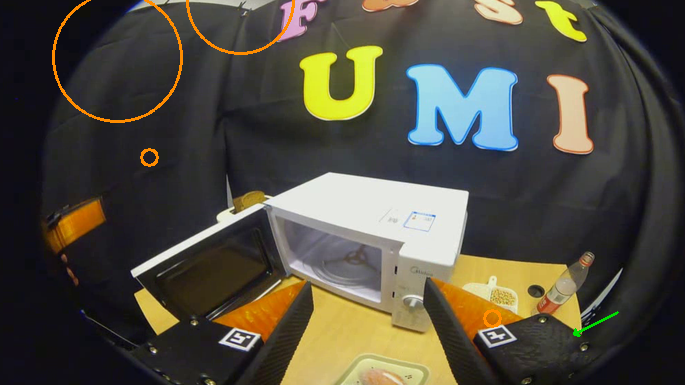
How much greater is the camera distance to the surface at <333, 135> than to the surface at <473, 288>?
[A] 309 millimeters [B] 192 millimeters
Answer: [A] 309 millimeters
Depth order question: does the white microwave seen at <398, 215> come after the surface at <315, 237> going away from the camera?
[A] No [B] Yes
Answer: [A] No
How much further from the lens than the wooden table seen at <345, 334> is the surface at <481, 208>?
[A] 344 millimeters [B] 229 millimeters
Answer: [B] 229 millimeters
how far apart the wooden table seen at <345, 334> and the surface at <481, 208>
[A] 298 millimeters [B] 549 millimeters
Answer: [B] 549 millimeters
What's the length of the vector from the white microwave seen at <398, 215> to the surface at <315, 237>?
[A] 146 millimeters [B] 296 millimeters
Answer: [B] 296 millimeters
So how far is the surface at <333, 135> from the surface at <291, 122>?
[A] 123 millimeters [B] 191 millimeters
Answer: [B] 191 millimeters
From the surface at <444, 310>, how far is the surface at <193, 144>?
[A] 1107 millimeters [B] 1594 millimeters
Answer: [A] 1107 millimeters
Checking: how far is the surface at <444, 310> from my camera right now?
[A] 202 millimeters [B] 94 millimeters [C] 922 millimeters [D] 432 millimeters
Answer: [B] 94 millimeters
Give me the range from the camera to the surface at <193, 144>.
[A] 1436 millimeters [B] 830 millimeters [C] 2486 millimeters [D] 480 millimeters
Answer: [B] 830 millimeters
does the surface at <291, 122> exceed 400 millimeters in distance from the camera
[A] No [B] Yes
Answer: [B] Yes
